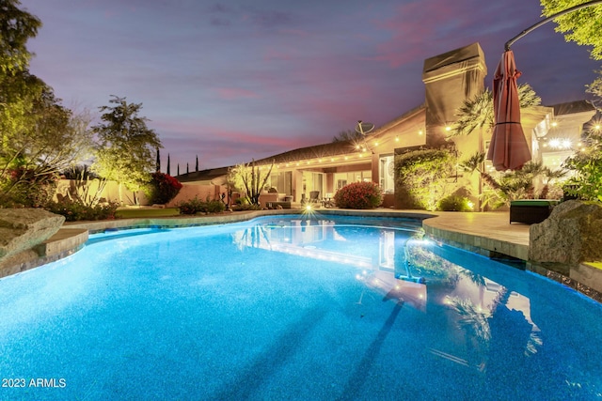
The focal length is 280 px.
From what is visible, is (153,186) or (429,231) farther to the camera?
(153,186)

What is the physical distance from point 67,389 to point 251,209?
12882 millimetres

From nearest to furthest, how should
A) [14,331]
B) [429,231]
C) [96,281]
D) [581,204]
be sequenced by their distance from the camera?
[14,331] → [581,204] → [96,281] → [429,231]

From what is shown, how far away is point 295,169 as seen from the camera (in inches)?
838

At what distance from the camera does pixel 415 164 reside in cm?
1289

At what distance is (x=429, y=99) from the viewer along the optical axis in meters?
13.3

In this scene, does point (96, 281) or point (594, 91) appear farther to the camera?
point (594, 91)

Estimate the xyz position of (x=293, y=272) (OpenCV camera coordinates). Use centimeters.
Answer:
(-12, 122, 474)

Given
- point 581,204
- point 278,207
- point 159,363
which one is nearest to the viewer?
point 159,363

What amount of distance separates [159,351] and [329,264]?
3387 millimetres

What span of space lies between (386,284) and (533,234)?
6.88 ft

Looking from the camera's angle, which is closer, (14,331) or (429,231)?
(14,331)

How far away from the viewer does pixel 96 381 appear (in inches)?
76.7

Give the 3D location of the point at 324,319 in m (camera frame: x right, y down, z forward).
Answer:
(0.25, 1.26, 2.96)

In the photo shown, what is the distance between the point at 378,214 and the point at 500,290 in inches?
332

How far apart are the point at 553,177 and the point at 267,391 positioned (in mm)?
12835

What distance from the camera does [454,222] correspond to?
768 cm

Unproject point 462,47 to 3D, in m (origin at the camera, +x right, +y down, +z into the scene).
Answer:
(7.07, -6.72, 12.30)

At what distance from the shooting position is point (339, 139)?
1421 inches

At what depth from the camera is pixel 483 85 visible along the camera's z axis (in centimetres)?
1222

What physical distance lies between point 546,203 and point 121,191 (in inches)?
760

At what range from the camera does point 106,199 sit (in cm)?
1541

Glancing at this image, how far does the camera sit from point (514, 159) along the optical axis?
20.9 feet
